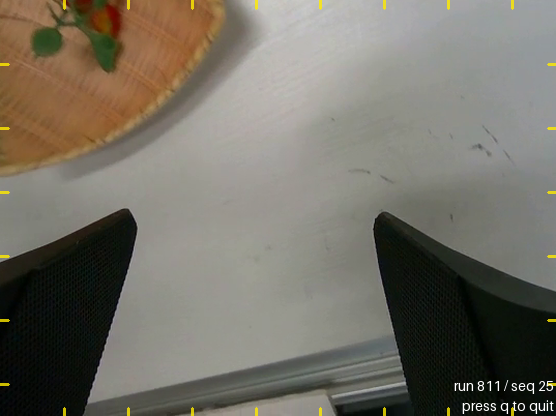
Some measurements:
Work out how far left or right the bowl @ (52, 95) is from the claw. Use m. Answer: 0.179 m to the left
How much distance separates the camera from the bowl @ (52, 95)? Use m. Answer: 0.339 m
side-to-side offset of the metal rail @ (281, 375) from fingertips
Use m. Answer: 0.016 m to the right
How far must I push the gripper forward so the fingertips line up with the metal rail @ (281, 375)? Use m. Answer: 0.010 m
